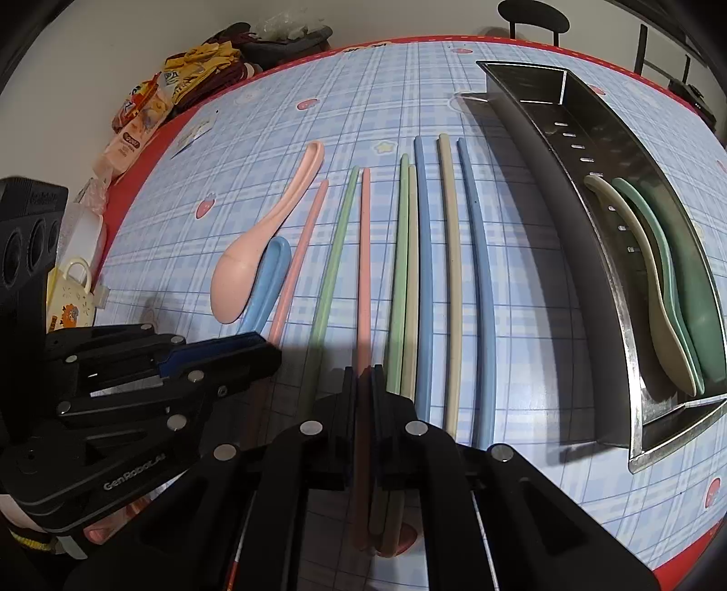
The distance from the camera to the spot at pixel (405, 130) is 19.1 cm.
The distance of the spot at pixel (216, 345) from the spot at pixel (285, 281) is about 5.9 cm.
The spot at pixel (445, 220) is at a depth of 15.1 cm.
